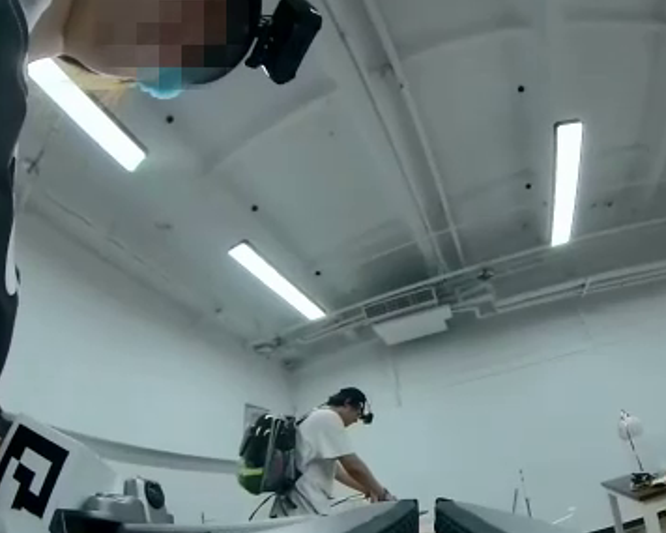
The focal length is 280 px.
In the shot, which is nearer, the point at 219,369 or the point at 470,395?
the point at 470,395

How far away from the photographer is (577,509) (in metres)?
1.339

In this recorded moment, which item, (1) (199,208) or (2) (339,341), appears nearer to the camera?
(1) (199,208)

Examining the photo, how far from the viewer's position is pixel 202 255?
10.556 feet

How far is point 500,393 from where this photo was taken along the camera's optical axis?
255.8 cm

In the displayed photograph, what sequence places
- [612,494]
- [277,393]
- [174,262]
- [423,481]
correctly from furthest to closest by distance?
[277,393], [174,262], [423,481], [612,494]

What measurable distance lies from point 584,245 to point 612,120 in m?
1.696

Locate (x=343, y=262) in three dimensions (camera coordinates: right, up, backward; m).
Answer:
(0.114, 0.045, -3.373)

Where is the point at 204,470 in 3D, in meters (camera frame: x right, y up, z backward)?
(-1.546, -2.012, -2.567)

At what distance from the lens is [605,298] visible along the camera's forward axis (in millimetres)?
2498

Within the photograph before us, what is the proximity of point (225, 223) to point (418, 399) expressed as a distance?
9.494 ft

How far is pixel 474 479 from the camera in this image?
2.140 metres

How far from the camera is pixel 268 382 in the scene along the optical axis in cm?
394.5

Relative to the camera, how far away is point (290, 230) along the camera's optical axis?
10.062 ft

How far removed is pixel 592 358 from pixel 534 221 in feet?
6.021

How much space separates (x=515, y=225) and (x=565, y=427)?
8.163 ft

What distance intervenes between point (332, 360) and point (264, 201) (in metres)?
2.449

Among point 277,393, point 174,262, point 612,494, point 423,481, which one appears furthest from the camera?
point 277,393

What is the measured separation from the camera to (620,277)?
86.49 inches

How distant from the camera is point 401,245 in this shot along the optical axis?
3050 mm

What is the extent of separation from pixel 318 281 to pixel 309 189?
1199 mm

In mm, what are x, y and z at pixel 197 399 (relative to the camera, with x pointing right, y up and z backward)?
(-1593, -1347, -2958)

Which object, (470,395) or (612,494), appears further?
(470,395)
